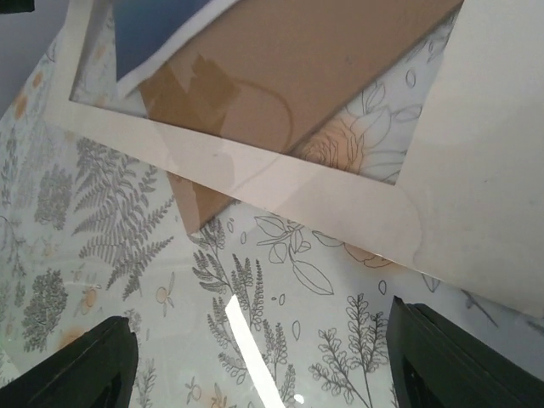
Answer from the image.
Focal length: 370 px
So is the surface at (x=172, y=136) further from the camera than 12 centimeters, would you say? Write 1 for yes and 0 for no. 1
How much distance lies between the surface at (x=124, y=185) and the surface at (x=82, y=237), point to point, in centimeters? 5.3 centimeters.
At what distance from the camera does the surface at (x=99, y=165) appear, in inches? 10.1 inches.
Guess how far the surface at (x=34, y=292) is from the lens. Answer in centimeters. 26.7 centimeters.
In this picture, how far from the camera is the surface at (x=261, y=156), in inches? 6.6 inches.
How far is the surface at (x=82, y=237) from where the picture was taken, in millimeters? 246 millimeters.
